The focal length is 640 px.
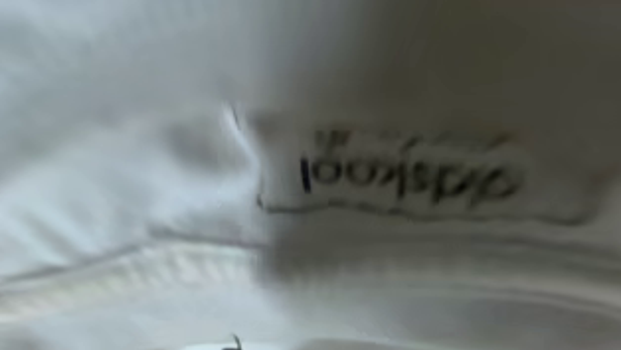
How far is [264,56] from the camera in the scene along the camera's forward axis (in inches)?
5.99

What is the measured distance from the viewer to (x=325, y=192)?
0.152 m

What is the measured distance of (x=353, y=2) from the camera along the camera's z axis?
152 millimetres

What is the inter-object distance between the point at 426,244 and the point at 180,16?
7.9 centimetres

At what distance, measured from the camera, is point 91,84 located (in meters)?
0.151

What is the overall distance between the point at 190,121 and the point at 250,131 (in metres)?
0.015

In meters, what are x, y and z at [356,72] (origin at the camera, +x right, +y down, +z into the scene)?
(0.010, -0.024, 0.155)

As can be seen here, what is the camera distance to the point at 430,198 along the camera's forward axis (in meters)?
0.157

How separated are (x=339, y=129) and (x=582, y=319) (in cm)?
7.2

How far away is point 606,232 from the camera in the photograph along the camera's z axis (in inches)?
6.42

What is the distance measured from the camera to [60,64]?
0.151 metres

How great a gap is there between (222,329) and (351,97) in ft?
0.215

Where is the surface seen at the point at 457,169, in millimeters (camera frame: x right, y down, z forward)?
(34, -1, 158)

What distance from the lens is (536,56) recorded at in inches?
6.25

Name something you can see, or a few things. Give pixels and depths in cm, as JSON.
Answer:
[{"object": "white shirt", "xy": [374, 32], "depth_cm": 15.4}]
